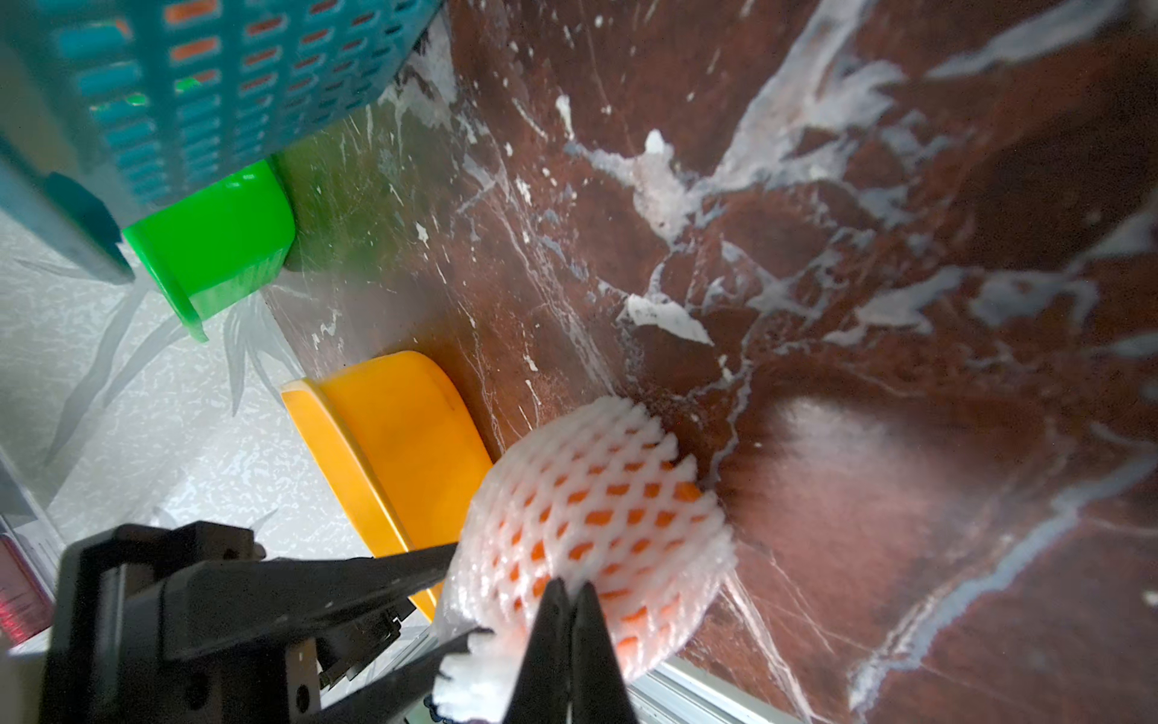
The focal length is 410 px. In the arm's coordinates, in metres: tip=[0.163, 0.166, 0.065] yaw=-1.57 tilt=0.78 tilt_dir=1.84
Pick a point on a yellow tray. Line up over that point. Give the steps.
Yellow tray: pixel (383, 423)
Where the gripper would land: (616, 542)
Gap right in the picture ≈ -0.135 m
Gap up in the picture ≈ -0.046 m, ignoring height (the point only appears above the landing spot because of the viewpoint)
Picture right, in the arm's axes = (cos(yaw), sin(yaw)) = (cos(-1.57), sin(-1.57)) = (0.001, -1.000)
Picture up, in the arm's axes = (-sin(yaw), cos(yaw)) = (1.000, 0.001)
Move = gap right * picture right + gap up * picture up = -0.135 * (0.001, -1.000) + (-0.046) * (1.000, 0.001) = (-0.046, 0.135) m
Target = tip + move = (0.163, 0.166) + (-0.046, 0.135) = (0.117, 0.301) m
Distance to move = sqrt((-0.046)^2 + 0.135^2) = 0.143 m
Lined up to begin with (within 0.02 m)? 0.143 >= 0.02, so no
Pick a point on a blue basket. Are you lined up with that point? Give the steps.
Blue basket: pixel (178, 88)
Where the gripper would land: (616, 542)
Gap right in the picture ≈ -0.088 m
Gap up in the picture ≈ 0.090 m
Picture right, in the arm's axes = (cos(yaw), sin(yaw)) = (cos(-1.57), sin(-1.57)) = (0.001, -1.000)
Picture up, in the arm's axes = (-sin(yaw), cos(yaw)) = (1.000, 0.001)
Move = gap right * picture right + gap up * picture up = -0.088 * (0.001, -1.000) + 0.090 * (1.000, 0.001) = (0.090, 0.088) m
Target = tip + move = (0.163, 0.166) + (0.090, 0.088) = (0.253, 0.254) m
Distance to move = sqrt(0.090^2 + 0.088^2) = 0.126 m
Lined up (within 0.02 m)? 0.126 >= 0.02, so no
